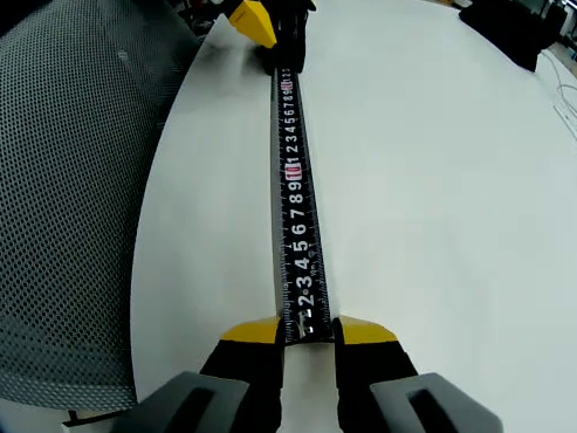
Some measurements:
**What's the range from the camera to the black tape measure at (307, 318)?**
Approx. 113 mm

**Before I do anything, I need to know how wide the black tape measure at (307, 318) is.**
Approx. 23 mm

